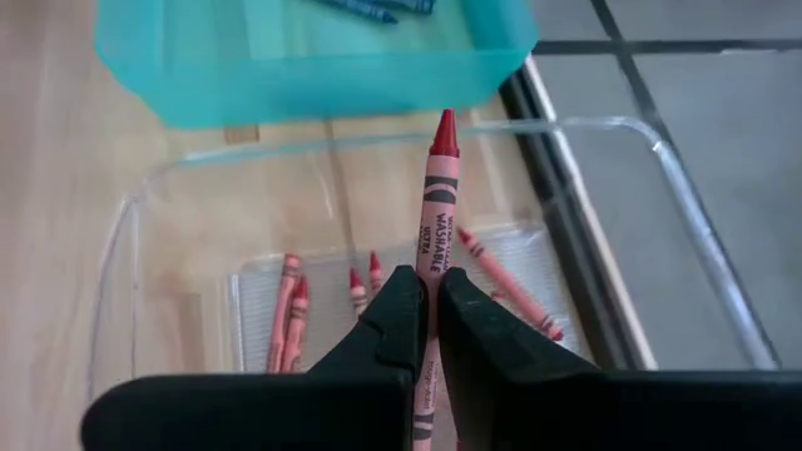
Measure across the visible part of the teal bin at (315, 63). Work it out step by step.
Actual size ≈ 23.6 cm
Edges: (104, 64), (520, 64)
Apparent size = 520 − 104 = 416 px
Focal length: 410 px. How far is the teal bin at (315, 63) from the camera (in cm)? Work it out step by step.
Depth = focal length × actual size / apparent size = 410 × 23.6 / 416 = 23.3 cm
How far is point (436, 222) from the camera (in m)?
0.100
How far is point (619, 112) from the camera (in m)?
1.461
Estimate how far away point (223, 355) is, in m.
0.221
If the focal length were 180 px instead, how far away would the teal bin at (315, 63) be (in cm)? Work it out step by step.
Depth = focal length × actual size / apparent size = 180 × 23.6 / 416 = 10.2 cm
